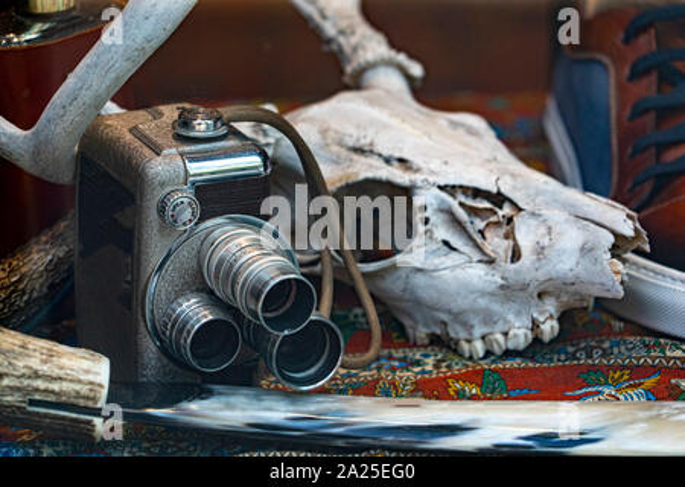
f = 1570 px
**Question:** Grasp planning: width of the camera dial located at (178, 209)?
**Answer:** 19 mm

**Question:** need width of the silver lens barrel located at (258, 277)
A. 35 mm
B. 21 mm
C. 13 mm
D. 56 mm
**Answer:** A

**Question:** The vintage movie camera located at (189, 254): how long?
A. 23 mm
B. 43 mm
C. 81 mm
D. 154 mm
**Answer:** D

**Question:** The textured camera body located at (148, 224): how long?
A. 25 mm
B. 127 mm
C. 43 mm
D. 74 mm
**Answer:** B

